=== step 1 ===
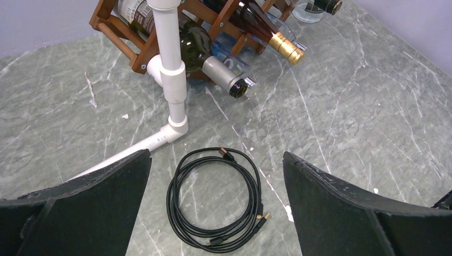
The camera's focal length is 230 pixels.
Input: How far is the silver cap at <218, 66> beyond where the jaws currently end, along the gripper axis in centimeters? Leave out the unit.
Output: 19.7
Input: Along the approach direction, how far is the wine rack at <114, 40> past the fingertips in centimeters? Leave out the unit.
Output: 23.8
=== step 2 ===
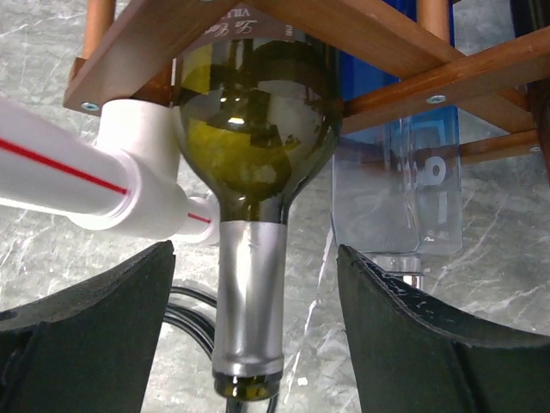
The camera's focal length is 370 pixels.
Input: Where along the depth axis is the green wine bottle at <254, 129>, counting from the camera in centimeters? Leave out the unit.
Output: 14.2
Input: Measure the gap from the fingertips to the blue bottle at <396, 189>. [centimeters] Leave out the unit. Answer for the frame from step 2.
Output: 9.5
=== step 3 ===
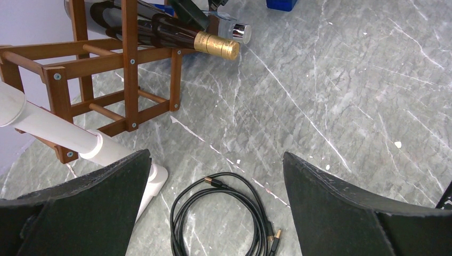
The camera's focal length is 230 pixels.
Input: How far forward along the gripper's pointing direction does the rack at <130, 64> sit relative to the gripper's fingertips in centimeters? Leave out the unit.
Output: 20.5
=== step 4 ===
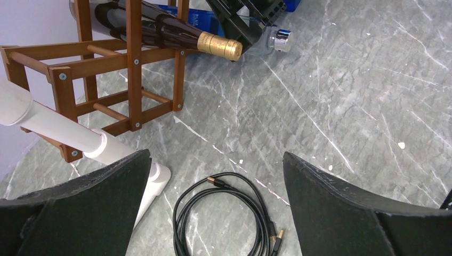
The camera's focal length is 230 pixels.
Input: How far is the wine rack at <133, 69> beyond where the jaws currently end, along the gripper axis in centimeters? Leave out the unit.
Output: 20.3
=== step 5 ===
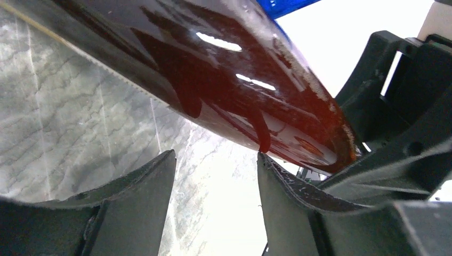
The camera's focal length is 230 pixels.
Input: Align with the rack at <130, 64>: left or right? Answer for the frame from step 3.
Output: left
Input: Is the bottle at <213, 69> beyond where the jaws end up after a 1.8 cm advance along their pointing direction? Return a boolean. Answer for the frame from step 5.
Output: False
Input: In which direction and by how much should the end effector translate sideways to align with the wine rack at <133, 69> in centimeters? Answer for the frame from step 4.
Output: 13.3 to the left
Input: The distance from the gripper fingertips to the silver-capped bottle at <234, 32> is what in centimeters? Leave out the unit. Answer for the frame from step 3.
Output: 31.9
